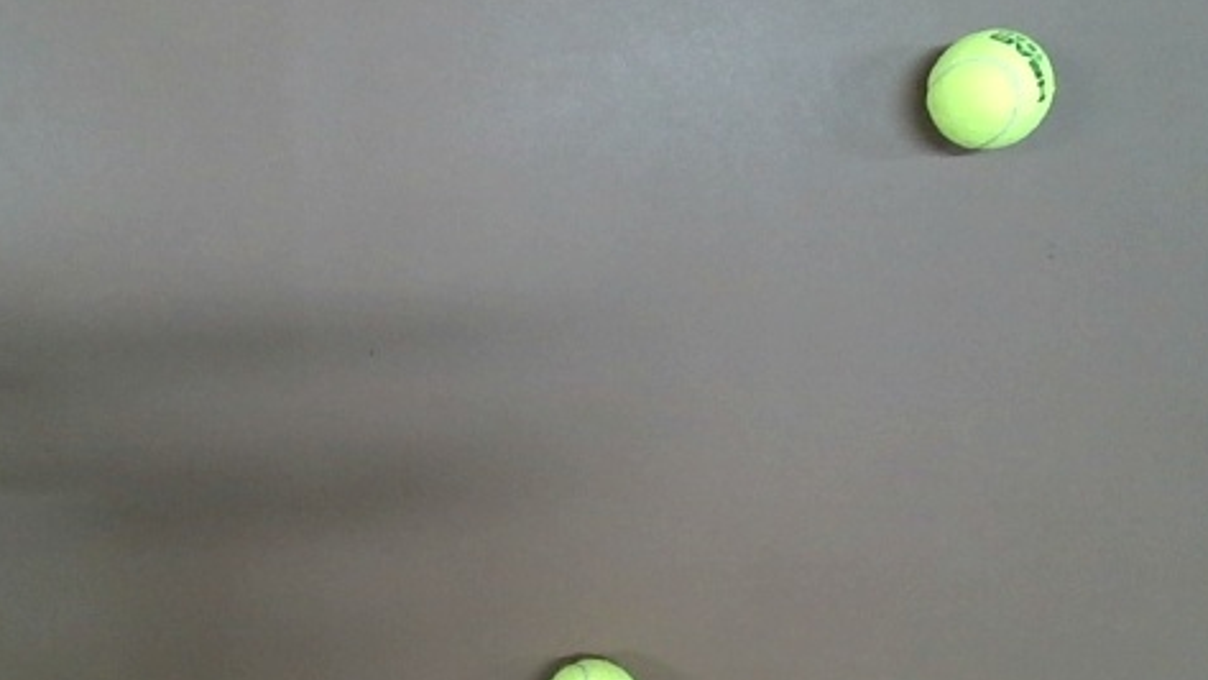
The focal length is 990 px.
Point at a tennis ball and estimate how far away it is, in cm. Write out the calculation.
Position in the image: (994, 85)
Edge pixels: (979, 32), (1002, 147)
Span in the image = √((1002 − 979)² + (147 − 32)²) = 117 px
Physical span ≈ 6.6 cm
Depth = focal length × physical span / span in the image = 990 × 6.6 / 117 = 55.8 cm
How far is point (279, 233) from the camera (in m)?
0.624
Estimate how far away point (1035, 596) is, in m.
0.660
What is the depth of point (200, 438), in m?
0.651
